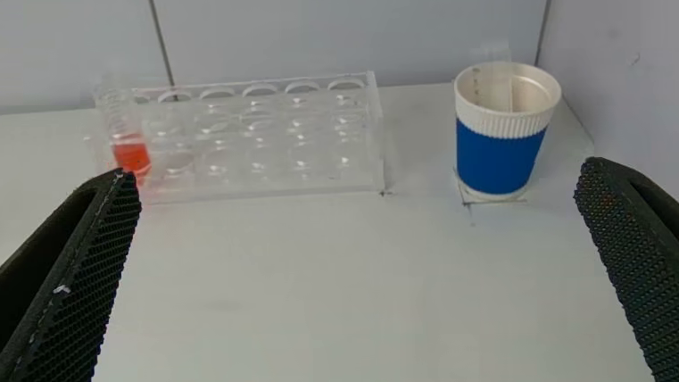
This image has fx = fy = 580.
Check if pixel (476, 131) is closer to camera than pixel (41, 261). (yes/no) No.
how about pixel (416, 58), is it farther than 14 inches from the camera
(yes/no) Yes.
How much is the distance from pixel (336, 178) to pixel (416, 58) (inches)? No need to be exact. ~8 inches.
What's the distance to pixel (336, 178) from the camera position (inches)? No need to be exact. ~20 inches.
